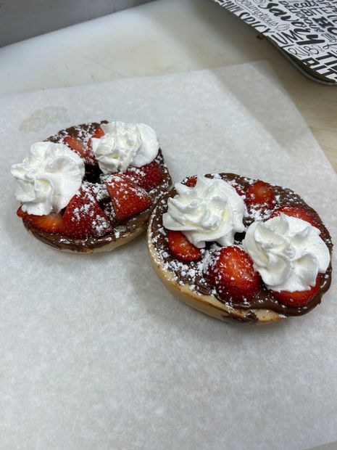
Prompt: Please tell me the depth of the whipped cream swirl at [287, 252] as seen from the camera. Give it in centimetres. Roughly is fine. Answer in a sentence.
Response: Looking through the camera, the whipped cream swirl at [287, 252] is about 34 centimeters away.

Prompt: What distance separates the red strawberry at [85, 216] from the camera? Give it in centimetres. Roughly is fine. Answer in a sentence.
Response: The z-distance from the camera to the red strawberry at [85, 216] is 37 centimeters.

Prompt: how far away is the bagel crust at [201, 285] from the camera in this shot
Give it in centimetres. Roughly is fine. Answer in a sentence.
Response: The distance from the camera to the bagel crust at [201, 285] comes out to 35 centimeters.

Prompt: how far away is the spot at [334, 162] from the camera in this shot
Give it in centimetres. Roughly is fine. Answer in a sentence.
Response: The spot at [334, 162] is at a depth of 46 centimeters.

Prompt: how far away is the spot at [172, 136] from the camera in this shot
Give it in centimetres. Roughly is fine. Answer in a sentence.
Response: The distance from the camera to the spot at [172, 136] comes out to 48 centimeters.

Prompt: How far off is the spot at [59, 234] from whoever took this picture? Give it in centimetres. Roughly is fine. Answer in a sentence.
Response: The distance from the camera to the spot at [59, 234] comes out to 38 centimeters.

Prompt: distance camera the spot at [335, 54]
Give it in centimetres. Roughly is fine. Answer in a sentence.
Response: The spot at [335, 54] lies at roughly 47 centimeters from the camera.

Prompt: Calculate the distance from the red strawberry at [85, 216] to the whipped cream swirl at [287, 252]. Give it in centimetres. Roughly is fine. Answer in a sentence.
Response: The distance separating the red strawberry at [85, 216] and the whipped cream swirl at [287, 252] is roughly 12 centimeters.

